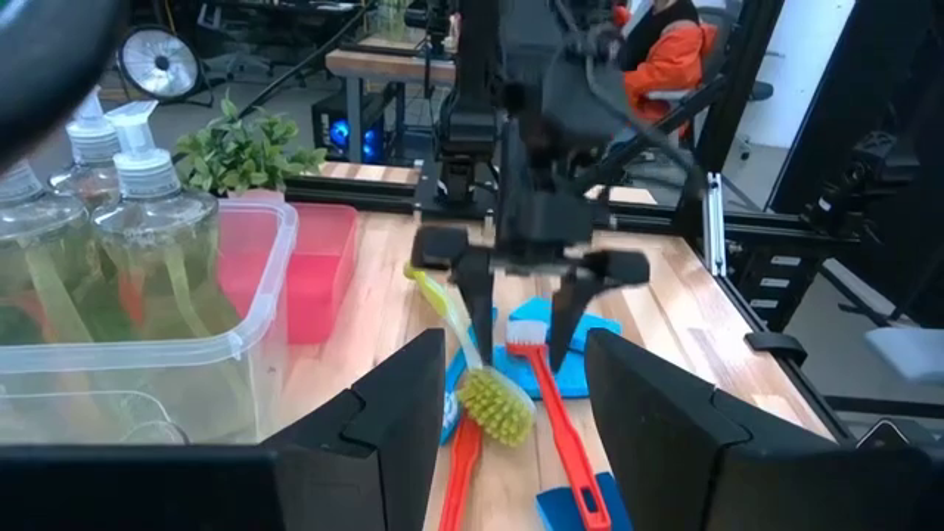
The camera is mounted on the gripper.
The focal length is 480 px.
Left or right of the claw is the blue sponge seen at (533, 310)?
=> right
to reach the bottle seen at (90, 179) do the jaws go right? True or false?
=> false
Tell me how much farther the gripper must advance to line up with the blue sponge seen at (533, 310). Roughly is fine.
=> about 13 in
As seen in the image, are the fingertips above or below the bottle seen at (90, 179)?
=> below
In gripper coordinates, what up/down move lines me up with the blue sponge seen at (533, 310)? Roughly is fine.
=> down: 6 in
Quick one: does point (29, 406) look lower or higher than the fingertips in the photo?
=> lower
